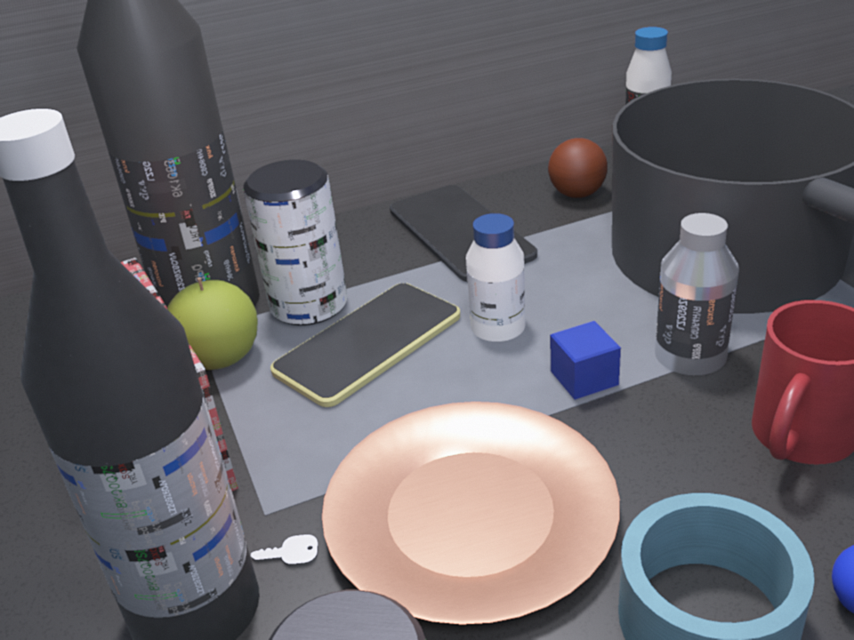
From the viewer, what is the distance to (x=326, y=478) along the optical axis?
2.021 feet

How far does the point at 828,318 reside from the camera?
599 mm

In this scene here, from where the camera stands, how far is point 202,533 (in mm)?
469

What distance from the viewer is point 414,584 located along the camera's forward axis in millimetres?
526

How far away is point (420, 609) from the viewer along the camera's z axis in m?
0.508

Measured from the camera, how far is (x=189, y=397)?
1.437 ft

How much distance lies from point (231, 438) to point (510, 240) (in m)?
0.247

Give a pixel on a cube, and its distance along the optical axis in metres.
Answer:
(584, 359), 0.640 metres

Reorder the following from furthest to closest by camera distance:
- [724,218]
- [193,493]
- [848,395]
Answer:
[724,218] > [848,395] > [193,493]

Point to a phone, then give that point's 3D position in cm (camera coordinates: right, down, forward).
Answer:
[364, 344], at (-4.9, 1.9, 72.1)

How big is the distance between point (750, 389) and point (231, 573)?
0.378 meters

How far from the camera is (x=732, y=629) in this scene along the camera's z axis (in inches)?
17.47

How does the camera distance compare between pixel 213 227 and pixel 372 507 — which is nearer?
pixel 372 507

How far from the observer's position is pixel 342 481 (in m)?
0.594

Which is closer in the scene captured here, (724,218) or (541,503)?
(541,503)

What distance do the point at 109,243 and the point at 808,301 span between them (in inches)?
32.69

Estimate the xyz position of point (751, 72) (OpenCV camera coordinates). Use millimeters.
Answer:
(469, -359, 1340)

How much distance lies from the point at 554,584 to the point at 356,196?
78.4cm

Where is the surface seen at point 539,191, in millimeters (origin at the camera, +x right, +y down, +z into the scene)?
(112, -128, 919)
